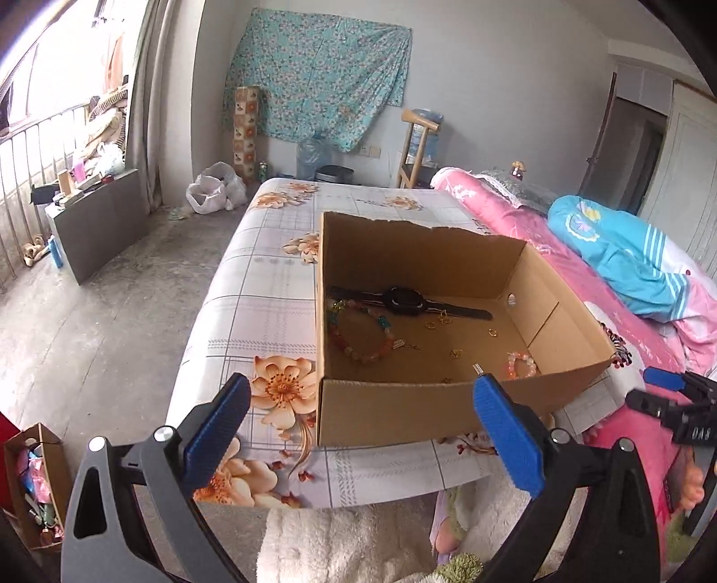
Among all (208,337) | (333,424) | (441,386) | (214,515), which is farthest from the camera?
(214,515)

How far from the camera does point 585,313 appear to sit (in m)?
0.247

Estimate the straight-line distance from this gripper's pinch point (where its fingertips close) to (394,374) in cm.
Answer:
18.8

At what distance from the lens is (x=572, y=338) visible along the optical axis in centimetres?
27.0

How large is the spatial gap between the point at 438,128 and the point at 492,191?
1.252 feet

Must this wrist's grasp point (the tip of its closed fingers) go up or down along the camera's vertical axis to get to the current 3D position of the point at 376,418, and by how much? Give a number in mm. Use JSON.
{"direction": "down", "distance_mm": 50}

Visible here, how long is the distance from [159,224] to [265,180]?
1.013 meters

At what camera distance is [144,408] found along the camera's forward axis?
0.636 m

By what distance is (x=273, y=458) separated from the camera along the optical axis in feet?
0.691

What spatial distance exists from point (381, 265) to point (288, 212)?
315 millimetres

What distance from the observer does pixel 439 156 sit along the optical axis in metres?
2.218

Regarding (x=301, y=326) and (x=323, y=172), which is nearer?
(x=301, y=326)

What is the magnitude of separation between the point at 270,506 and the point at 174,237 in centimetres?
163.6

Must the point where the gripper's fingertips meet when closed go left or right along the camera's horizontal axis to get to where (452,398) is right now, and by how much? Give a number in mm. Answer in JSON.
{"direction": "right", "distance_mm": 65}

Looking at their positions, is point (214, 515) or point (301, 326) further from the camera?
point (214, 515)

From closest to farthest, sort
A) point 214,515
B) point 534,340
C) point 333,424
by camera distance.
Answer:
point 333,424 → point 534,340 → point 214,515

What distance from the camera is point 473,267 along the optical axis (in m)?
0.394

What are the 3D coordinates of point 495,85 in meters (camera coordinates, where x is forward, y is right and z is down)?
(1.689, 1.240, -1.965)

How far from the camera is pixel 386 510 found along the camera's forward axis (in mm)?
239

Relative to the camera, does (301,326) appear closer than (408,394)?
No

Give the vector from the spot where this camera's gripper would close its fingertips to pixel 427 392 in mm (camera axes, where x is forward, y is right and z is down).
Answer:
(34, 44, 22)

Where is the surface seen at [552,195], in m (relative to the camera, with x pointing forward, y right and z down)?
(1.035, 0.955, -0.526)

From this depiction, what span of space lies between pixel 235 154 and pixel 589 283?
2387 mm

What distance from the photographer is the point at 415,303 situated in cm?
38.6

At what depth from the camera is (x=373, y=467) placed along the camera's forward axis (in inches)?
8.75

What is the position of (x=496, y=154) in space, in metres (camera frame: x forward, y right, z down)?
(2.151, 1.332, -1.435)

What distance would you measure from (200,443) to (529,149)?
308.6cm
